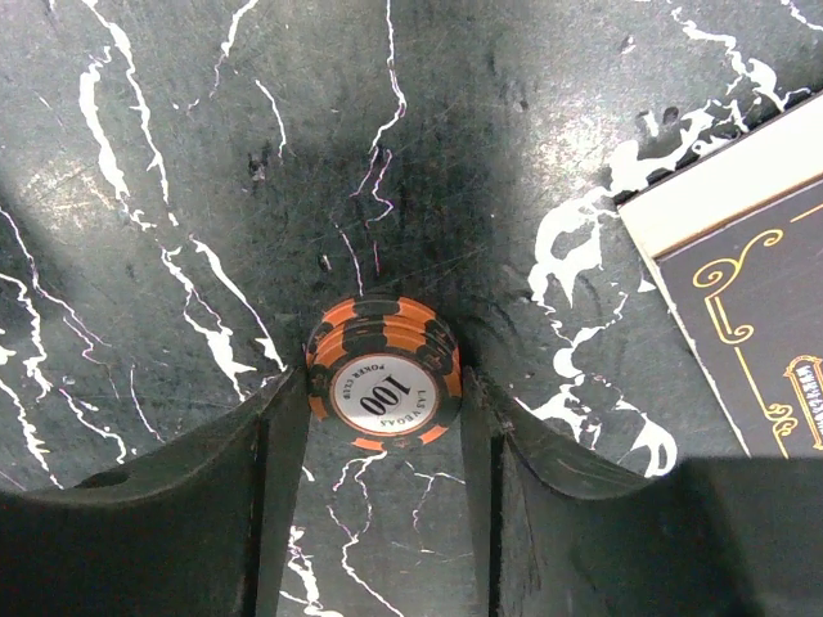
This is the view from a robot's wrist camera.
How wide does the hand have to open to take the chip at column 385, row 388? Tell me briefly. -> Approximately 3.7cm.
Is it the brown book at column 794, row 237 or the chip at column 385, row 388 that's closer to the camera? Answer in a sentence. -> The nearer one is the brown book.
Tell me the distance between the brown book at column 794, row 237 and the chip at column 385, row 388. Answer in a sentence. -> My estimate is 9.1cm.
